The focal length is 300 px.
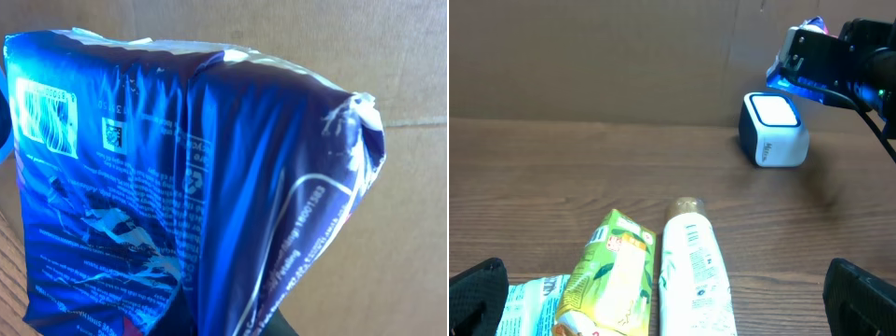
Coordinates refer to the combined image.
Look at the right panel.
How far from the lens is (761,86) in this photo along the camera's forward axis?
0.608 metres

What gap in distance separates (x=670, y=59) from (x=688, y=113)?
0.113 m

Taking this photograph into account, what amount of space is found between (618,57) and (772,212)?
38.9 cm

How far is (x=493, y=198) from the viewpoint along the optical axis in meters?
0.377

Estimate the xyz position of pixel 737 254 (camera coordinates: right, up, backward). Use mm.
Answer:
(70, -95, -332)

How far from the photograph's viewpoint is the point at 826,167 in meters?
0.525

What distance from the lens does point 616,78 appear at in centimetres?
58.3

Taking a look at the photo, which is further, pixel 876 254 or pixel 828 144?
pixel 828 144

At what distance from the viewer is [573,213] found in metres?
0.367

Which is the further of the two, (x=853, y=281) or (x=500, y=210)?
(x=500, y=210)

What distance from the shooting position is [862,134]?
669 millimetres

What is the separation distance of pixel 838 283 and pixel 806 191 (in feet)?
1.313

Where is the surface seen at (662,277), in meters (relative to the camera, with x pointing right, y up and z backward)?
(-0.010, -0.098, -0.269)

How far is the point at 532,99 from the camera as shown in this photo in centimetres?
59.3

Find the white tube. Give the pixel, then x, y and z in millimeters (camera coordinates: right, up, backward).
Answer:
(689, 271), at (14, -88, -259)

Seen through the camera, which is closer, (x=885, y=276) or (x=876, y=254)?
(x=885, y=276)

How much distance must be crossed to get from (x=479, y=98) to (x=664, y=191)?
444 mm

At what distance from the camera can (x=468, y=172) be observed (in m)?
0.423

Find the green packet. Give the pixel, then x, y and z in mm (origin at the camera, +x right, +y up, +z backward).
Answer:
(613, 275), at (-47, -85, -240)

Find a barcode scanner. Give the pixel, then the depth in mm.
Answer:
(774, 130), 485 mm
